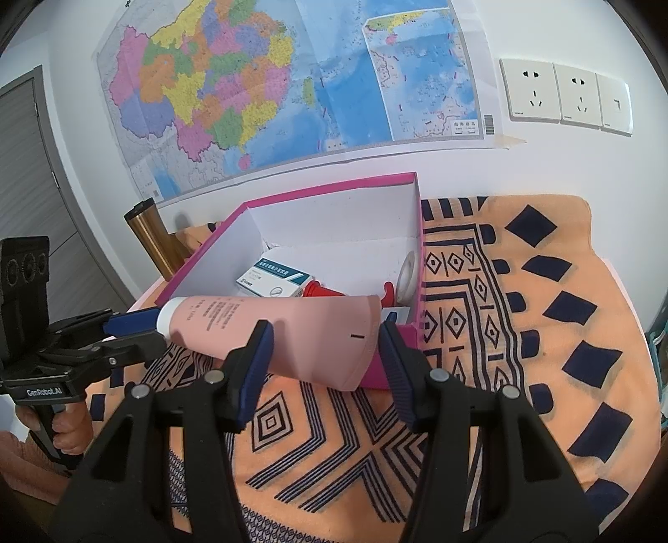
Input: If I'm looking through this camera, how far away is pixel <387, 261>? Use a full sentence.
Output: Seen from the camera, pixel <387, 261> lies at a depth of 351mm.
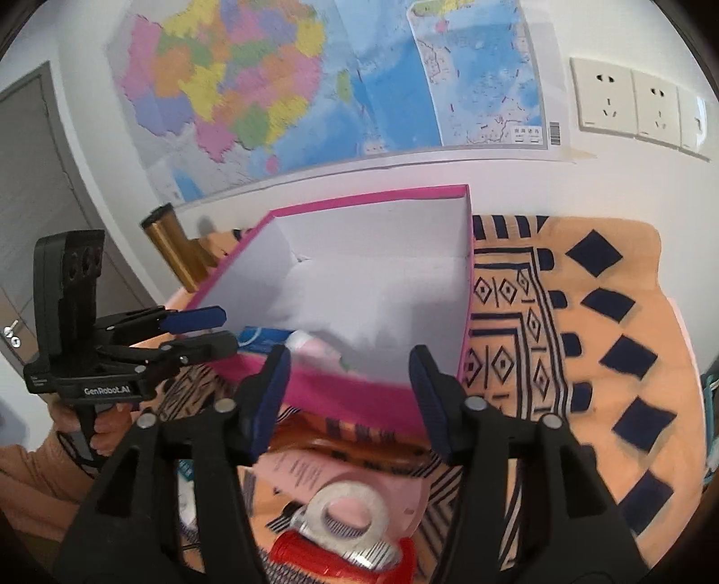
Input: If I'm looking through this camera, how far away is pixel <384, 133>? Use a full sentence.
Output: Seen from the camera, pixel <384, 133> lies at a depth of 313mm.
